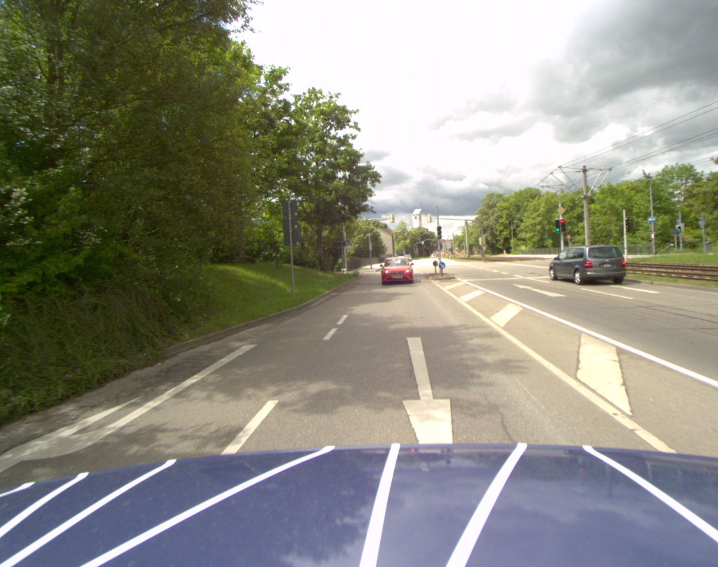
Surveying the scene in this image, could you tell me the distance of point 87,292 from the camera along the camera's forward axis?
258 inches

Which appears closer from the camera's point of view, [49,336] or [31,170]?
[49,336]

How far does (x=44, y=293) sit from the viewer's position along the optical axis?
18.4 feet

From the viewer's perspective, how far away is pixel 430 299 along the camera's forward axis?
1342cm

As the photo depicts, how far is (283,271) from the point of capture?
21.2m

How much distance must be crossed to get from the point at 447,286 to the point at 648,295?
8.22 m

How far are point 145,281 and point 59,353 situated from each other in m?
1.75

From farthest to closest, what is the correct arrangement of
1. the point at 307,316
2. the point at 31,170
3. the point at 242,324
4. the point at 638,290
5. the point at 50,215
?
1. the point at 638,290
2. the point at 307,316
3. the point at 242,324
4. the point at 31,170
5. the point at 50,215

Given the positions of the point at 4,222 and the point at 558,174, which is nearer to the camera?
the point at 4,222

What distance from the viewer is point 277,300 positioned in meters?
14.1

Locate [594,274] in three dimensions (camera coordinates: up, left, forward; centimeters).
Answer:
(35, -921, 1362)

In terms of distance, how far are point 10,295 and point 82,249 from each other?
130 cm

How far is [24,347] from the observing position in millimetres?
5024

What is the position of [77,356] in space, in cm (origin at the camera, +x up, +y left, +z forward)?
(-95, 371, 550)

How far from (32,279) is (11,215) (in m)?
0.89

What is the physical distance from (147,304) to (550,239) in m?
79.3

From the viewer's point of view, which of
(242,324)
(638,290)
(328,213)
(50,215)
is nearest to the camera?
(50,215)

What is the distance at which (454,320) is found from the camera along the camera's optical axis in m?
9.10

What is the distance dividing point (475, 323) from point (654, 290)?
28.5ft

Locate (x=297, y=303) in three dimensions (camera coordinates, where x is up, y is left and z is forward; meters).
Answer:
(-0.65, 2.00, 13.11)

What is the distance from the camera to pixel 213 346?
7.97m

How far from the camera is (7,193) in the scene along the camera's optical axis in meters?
5.25

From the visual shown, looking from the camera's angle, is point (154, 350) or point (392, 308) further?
point (392, 308)
